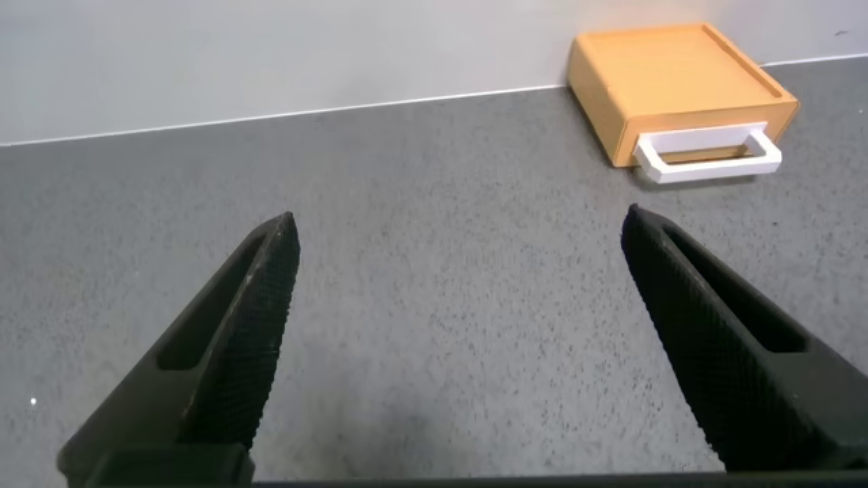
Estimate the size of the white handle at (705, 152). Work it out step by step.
Real span ≈ 15.4 cm
Edges: (638, 159), (776, 146)
Span in pixels = √((776 - 638)² + (159 - 146)²) = 139 px
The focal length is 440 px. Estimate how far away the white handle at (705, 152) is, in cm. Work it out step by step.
Depth = focal length · real span / span in pixels = 440 · 15.4 / 139 = 48.7 cm
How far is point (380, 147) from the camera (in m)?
0.614
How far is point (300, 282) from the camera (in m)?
0.469
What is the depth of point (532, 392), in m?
0.374
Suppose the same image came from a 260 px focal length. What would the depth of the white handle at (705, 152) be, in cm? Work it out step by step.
Depth = focal length · real span / span in pixels = 260 · 15.4 / 139 = 28.8 cm
